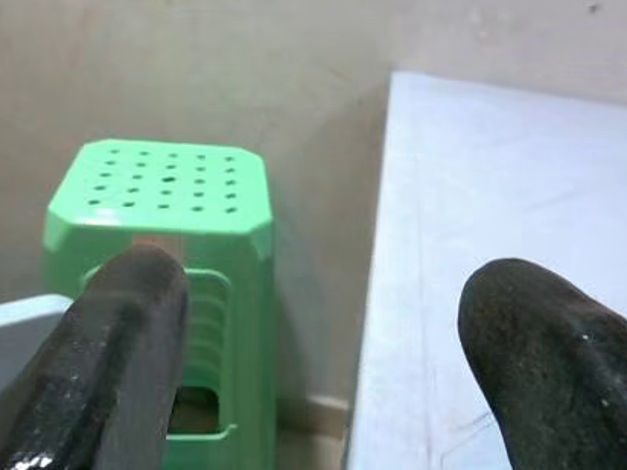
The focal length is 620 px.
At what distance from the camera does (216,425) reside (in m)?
0.839

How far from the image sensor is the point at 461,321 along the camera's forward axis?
0.356 ft

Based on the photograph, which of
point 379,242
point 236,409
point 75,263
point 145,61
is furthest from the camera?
point 145,61

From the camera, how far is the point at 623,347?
73mm

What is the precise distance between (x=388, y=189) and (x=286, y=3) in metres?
0.516

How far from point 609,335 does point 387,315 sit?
23.6 centimetres

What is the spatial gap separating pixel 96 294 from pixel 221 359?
724 millimetres

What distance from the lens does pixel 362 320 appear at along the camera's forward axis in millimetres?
315

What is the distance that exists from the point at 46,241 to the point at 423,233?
47.3 cm

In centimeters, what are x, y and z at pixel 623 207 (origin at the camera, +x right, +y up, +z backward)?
(24.6, 2.2, -50.2)

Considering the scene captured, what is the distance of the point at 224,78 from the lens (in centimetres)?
93.1

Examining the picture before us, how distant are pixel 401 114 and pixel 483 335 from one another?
630 mm

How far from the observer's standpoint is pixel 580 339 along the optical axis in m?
0.075

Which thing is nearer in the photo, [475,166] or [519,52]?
[475,166]

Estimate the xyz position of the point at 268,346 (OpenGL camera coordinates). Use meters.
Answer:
(-0.058, -0.143, -0.796)

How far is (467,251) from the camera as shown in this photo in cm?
38.9

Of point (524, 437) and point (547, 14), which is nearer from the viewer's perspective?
point (524, 437)

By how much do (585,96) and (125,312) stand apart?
957 millimetres

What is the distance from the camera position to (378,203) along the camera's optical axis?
44.9cm

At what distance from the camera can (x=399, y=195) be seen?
0.458 meters

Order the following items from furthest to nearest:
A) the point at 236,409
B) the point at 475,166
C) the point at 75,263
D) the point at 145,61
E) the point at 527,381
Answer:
the point at 145,61 → the point at 236,409 → the point at 75,263 → the point at 475,166 → the point at 527,381

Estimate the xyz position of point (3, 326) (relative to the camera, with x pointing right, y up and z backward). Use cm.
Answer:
(-22.3, -6.6, -43.5)

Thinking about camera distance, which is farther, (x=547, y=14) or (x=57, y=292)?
(x=547, y=14)
